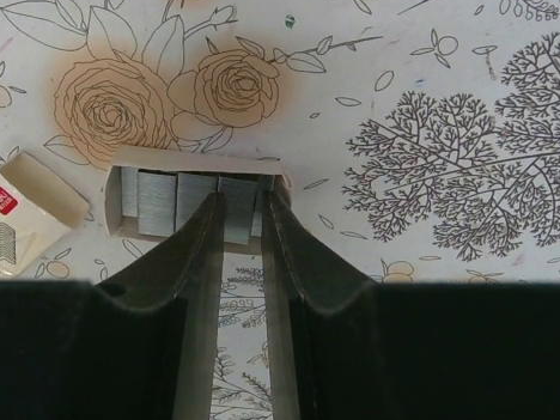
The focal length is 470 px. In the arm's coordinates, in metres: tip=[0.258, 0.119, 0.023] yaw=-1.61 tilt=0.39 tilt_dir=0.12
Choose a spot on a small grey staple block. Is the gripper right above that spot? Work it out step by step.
Small grey staple block: pixel (157, 189)
Where the gripper would land: (243, 193)
Gap right in the image ~ -0.028 m
Gap up in the image ~ 0.002 m
Image right, in the arm's axes = (cos(yaw), sin(yaw)) = (cos(-1.61), sin(-1.61)) = (-0.039, -0.999)
Image up, in the arm's axes = (-sin(yaw), cos(yaw)) = (0.999, -0.039)
Move = gap right * image right + gap up * image up = -0.028 * (-0.039, -0.999) + 0.002 * (0.999, -0.039) = (0.003, 0.028) m
New position = tip + move = (0.258, 0.119) + (0.003, 0.028) = (0.261, 0.147) m
Length of the move = sqrt(0.003**2 + 0.028**2) = 0.028 m
Lined up (within 0.02 m)? 0.028 >= 0.02, so no
